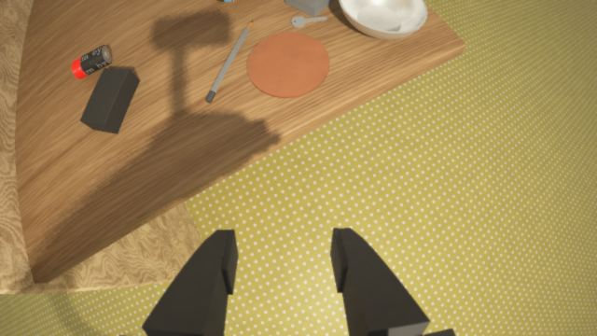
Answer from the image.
**Question:** Give the lateral move that would center the gripper on the box seen at x=110, y=100.
**Answer:** left by 21.8 centimetres

**Question:** Which sits nearest the claw tips: the bowl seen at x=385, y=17 or the coaster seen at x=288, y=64?
**Answer:** the coaster

**Question:** Across and up/down, how far is the pencil from where the TCP is pointing?
**Answer:** left by 6.7 centimetres, up by 3.7 centimetres

